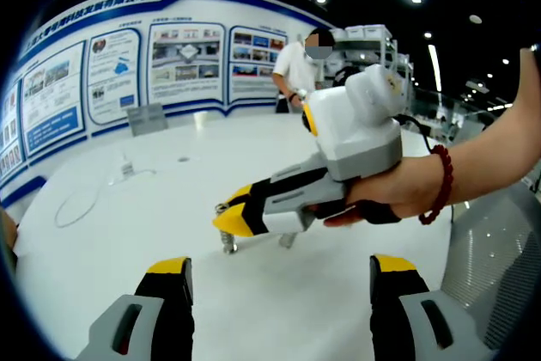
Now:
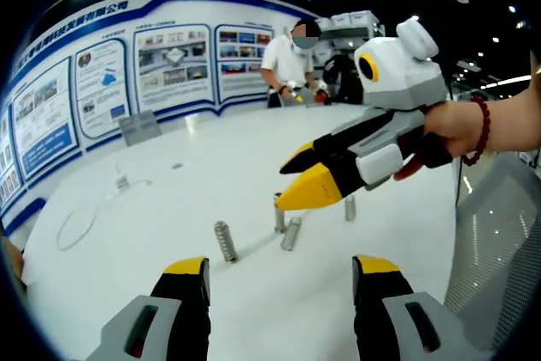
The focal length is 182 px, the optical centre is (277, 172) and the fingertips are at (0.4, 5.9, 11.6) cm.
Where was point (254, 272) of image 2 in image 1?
[252, 266]
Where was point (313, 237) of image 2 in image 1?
[312, 237]
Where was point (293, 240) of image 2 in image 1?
[292, 238]
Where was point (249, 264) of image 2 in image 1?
[247, 258]
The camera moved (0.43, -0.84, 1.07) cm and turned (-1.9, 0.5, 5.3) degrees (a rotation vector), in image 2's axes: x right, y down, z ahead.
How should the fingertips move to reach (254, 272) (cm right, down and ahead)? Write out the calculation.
In image 1: (252, 266)
Lens distortion: too large to triangulate
Estimated depth ~ 18.1 cm
Right of the camera ~ -2.6 cm
Down from the camera ~ 11.1 cm
From the fingertips = (right, down, depth) - fingertips = (-2.6, 11.1, 18.1) - (0.4, 5.9, 11.6) = (-3.0, 5.2, 6.5) cm
If I closed now, would that point be between the fingertips? no
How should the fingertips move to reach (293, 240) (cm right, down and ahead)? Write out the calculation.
In image 1: (292, 238)
Lens distortion: small
Corrected for the turn = (292, 238) rotated by (1.9, -0.5, -5.3) degrees = (296, 230)
Shift in y = 230 - 240 = -10 px
Pixels from centre = 230 - 172 = 58 px
Depth = (focal length * move down - pixels from centre * move ahead) / shift = (182 * (-0.84) - 58 * 1.07) / (-10) = (-152.88 - 62.06) / (-10) = -214.94 / (-10) = 21.5 cm
Right of the camera ~ 2.0 cm
Down from the camera ~ 8.4 cm
From the fingertips = (right, down, depth) - fingertips = (2.0, 8.4, 21.5) - (0.4, 5.9, 11.6) = (1.6, 2.5, 9.9) cm
If I closed now, would that point be between the fingertips? no
